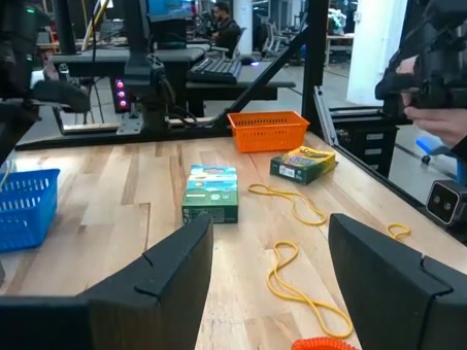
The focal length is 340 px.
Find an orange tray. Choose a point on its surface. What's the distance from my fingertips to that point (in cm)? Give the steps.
Where the fingertips would meet: pixel (274, 226), depth ≈ 11.0 cm
Orange tray: pixel (268, 132), depth ≈ 66.7 cm
Forward = object depth - fingertip depth = 66.7 - 11.0 = 55.7 cm
Right of the fingertips ≈ 4.1 cm
Down from the fingertips ≈ -9.0 cm
Straight-line distance = √(forward² + right² + down²) = √(55.7² + 4.1² + (-9.0)²) = 56.6 cm
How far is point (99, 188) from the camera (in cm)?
53.0
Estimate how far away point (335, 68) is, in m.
4.341
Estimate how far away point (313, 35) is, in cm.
73.5
